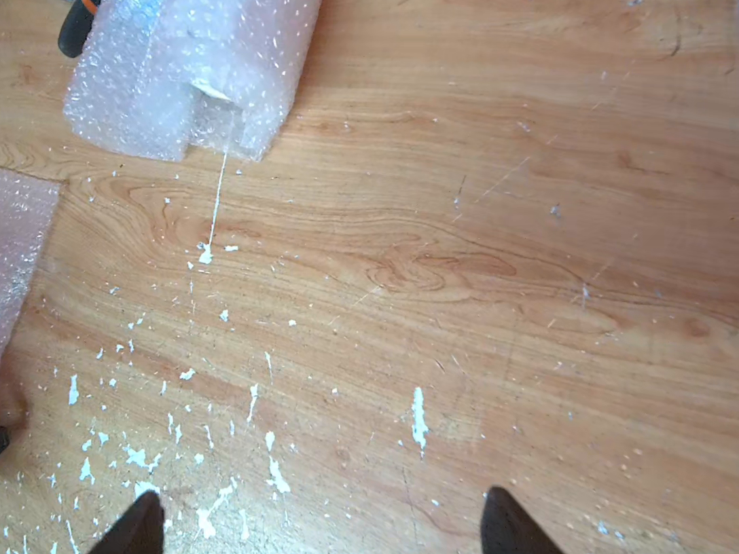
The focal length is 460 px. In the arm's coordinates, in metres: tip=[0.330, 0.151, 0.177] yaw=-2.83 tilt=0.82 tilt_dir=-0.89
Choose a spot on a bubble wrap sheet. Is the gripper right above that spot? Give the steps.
Bubble wrap sheet: at (200, 37)
Where the gripper would land: (438, 446)
Gap right in the picture ≈ -0.103 m
Gap up in the picture ≈ 0.199 m
Picture right, in the arm's axes = (cos(yaw), sin(yaw)) = (cos(-2.83), sin(-2.83)) = (-0.952, -0.307)
Picture up, in the arm's axes = (-sin(yaw), cos(yaw)) = (0.307, -0.952)
Move = gap right * picture right + gap up * picture up = -0.103 * (-0.952, -0.307) + 0.199 * (0.307, -0.952) = (0.159, -0.158) m
Target = tip + move = (0.330, 0.151) + (0.159, -0.158) = (0.489, -0.007) m
Distance to move = sqrt(0.159^2 + (-0.158)^2) = 0.224 m
Lined up (within 0.02 m)? 0.224 >= 0.02, so no
